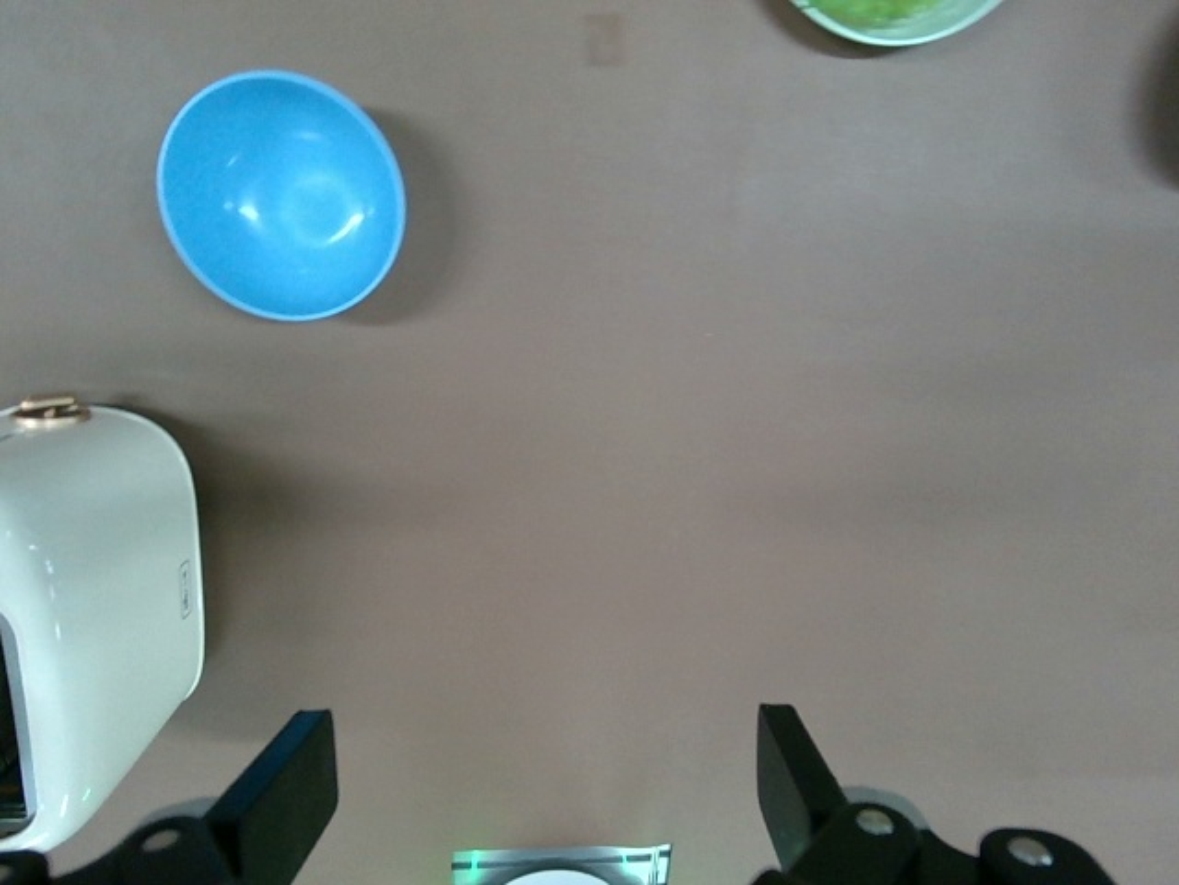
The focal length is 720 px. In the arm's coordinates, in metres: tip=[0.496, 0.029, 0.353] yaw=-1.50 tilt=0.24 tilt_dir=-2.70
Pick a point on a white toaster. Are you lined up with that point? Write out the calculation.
White toaster: at (100, 554)
Going straight down, the gripper lands at: (535, 385)
Offset right in the picture ≈ -0.246 m
Offset up in the picture ≈ -0.060 m
Picture right, in the arm's axes = (cos(yaw), sin(yaw)) = (cos(-1.50), sin(-1.50)) = (0.071, -0.997)
Picture up, in the arm's axes = (-sin(yaw), cos(yaw)) = (0.997, 0.071)
Move = offset right × picture right + offset up × picture up = -0.246 × (0.071, -0.997) + (-0.060) × (0.997, 0.071) = (-0.077, 0.241) m
Goal = tip + move = (0.496, 0.029) + (-0.077, 0.241) = (0.419, 0.270) m
Length of the move = √((-0.077)² + 0.241²) = 0.253 m
Lined up (within 0.02 m)? 0.253 ≥ 0.02, so no
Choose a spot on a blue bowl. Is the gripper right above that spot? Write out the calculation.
Blue bowl: at (280, 188)
Going straight down, the gripper lands at: (535, 385)
Offset right in the picture ≈ -0.152 m
Offset up in the picture ≈ 0.133 m
Picture right, in the arm's axes = (cos(yaw), sin(yaw)) = (cos(-1.50), sin(-1.50)) = (0.071, -0.997)
Picture up, in the arm's axes = (-sin(yaw), cos(yaw)) = (0.997, 0.071)
Move = offset right × picture right + offset up × picture up = -0.152 × (0.071, -0.997) + 0.133 × (0.997, 0.071) = (0.122, 0.161) m
Goal = tip + move = (0.496, 0.029) + (0.122, 0.161) = (0.618, 0.190) m
Length of the move = √(0.122² + 0.161²) = 0.202 m
Lined up (within 0.02 m)? 0.202 ≥ 0.02, so no
